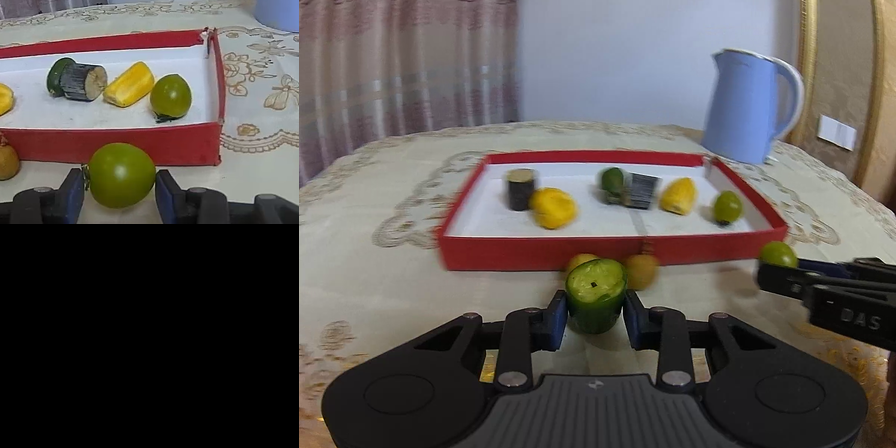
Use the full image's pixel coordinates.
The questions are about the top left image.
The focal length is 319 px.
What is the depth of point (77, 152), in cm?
22.5
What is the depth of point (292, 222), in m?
0.07
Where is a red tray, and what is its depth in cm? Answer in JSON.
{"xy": [61, 145], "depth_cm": 22.2}
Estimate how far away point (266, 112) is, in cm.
25.4
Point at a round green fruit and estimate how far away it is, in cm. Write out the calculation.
Position in the image: (121, 181)
Edge pixels: (121, 143), (121, 208)
Apparent span = 208 - 143 = 65 px
Physical span ≈ 3.0 cm
Distance from the camera = focal length × physical span / apparent span = 319 × 3.0 / 65 = 14.7 cm
